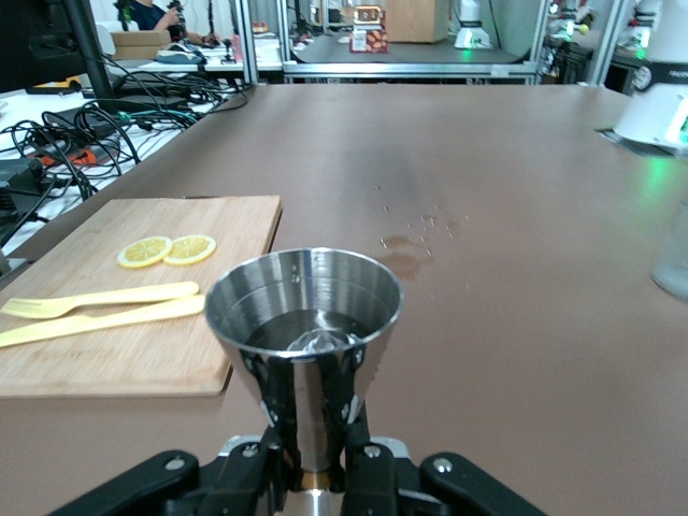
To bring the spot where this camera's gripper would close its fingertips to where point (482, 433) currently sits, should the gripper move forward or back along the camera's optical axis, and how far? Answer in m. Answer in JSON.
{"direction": "forward", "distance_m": 0.118}

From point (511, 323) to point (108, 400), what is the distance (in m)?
0.339

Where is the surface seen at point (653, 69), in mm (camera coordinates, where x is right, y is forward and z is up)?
(571, 773, 361)

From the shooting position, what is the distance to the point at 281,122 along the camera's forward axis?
3.316 feet

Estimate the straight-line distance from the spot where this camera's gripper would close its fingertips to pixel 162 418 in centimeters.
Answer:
18.3

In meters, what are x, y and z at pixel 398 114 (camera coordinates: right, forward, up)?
(0.130, 1.066, 0.379)

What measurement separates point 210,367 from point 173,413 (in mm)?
40

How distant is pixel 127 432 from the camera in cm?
28.4

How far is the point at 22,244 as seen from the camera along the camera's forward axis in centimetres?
49.5

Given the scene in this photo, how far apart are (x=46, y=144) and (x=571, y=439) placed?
3.027ft

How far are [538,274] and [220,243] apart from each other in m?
0.350

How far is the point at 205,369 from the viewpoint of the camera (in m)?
0.310

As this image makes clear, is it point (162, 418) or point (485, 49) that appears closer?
point (162, 418)

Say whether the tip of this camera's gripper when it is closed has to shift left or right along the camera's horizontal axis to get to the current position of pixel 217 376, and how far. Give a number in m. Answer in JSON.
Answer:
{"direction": "left", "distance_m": 0.086}

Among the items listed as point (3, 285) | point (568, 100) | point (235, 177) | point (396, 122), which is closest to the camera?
point (3, 285)

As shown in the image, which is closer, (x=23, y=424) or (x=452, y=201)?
(x=23, y=424)

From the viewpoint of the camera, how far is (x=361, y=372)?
0.099m

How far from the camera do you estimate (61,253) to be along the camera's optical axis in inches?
17.89

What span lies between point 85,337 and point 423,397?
0.905 feet

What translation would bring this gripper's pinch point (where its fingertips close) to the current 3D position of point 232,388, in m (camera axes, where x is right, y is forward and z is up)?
(-0.077, 0.152, -0.034)

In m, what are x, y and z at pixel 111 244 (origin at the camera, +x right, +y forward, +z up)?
(-0.268, 0.470, 0.020)

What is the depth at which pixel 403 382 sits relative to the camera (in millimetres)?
321

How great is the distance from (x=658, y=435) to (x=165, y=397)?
0.348m

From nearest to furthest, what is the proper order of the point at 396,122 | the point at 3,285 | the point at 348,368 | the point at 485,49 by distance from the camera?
the point at 348,368 < the point at 3,285 < the point at 396,122 < the point at 485,49

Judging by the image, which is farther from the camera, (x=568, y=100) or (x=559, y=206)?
(x=568, y=100)

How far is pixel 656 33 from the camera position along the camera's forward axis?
74.1 centimetres

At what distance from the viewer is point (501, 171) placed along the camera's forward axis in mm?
709
